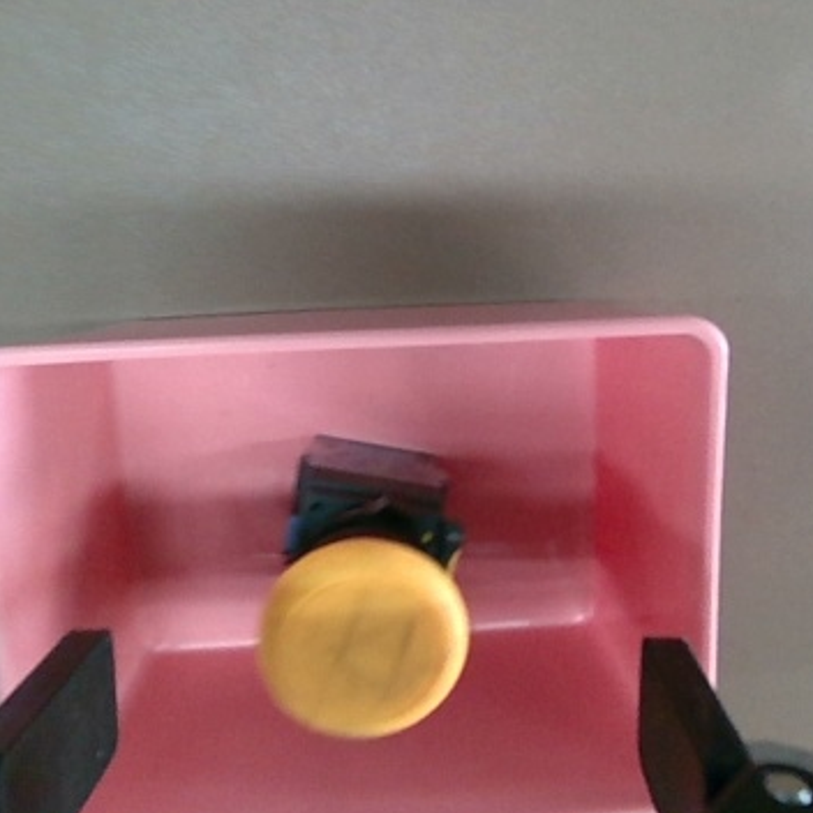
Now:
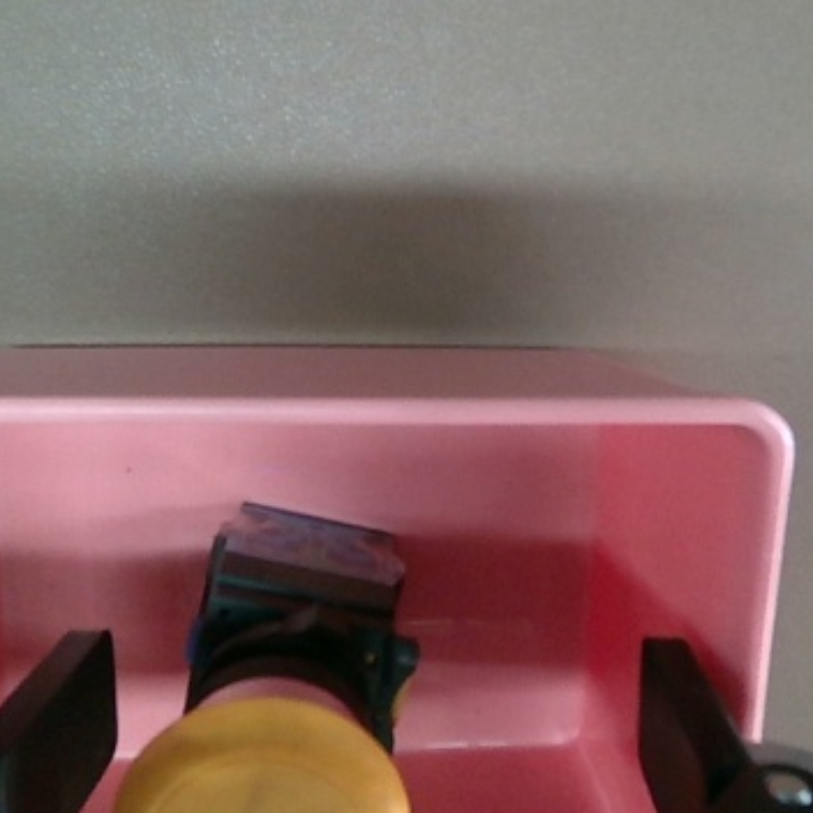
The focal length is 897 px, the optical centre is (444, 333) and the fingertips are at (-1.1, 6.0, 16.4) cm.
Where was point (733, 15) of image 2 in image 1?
[684, 28]
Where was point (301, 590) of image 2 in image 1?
[372, 489]
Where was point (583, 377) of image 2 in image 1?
[572, 310]
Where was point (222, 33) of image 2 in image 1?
[284, 66]
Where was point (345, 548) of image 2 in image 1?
[400, 464]
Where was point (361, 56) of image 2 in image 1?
[393, 78]
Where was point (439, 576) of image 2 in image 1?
[475, 492]
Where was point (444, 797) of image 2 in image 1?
[490, 665]
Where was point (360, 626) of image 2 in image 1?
[418, 513]
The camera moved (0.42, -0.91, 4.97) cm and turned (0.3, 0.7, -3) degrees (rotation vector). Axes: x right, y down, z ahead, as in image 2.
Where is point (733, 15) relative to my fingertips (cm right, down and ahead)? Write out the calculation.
Match in image 1: (684, 28)
Lens distortion: small
Without the rotation = (684, 28) rotated by (-0.3, -0.7, 3) degrees = (687, 47)
Shift in x = 687 - 733 = -46 px
Pixels from centre = 687 - 444 = 243 px
Depth = (focal length * move right - pixels from centre * move ahead) / shift = (897 * 0.42 - 243 * 4.97) / (-46) = (376.74 - 1207.71) / (-46) = -830.97 / (-46) = 18.1 cm
Right of the camera = (x - centre x) * depth / focal length = (733 - 444) * 18.1 / 897 = 5.8 cm
Down from the camera = (y - centre y) * depth / focal length = (15 - 333) * 18.1 / 897 = -6.4 cm
From the fingertips = (right, down, depth) - fingertips = (5.8, -6.4, 18.1) - (-1.1, 6.0, 16.4) = (6.9, -12.4, 1.7) cm
Would closing now pinch that exact spot? no
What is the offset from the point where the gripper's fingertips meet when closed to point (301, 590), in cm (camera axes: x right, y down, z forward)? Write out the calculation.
Match in image 1: (372, 489)
Lens distortion: small
Without the rotation = (372, 489) rotated by (-0.3, -0.7, 3) degrees = (353, 490)
Shift in y = 490 - 590 = -100 px
Pixels from centre = 490 - 333 = 157 px
Depth = (focal length * move down - pixels from centre * move ahead) / shift = (897 * (-0.91) - 157 * 4.97) / (-100) = (-816.27 - 780.29) / (-100) = -1596.56 / (-100) = 16.0 cm
Right of the camera = (x - centre x) * depth / focal length = (301 - 444) * 16.0 / 897 = -2.6 cm
Down from the camera = (y - centre y) * depth / focal length = (590 - 333) * 16.0 / 897 = 4.6 cm
From the fingertips = (right, down, depth) - fingertips = (-2.6, 4.6, 16.0) - (-1.1, 6.0, 16.4) = (-1.5, -1.4, -0.4) cm
Would closing now pinch that exact spot? maybe
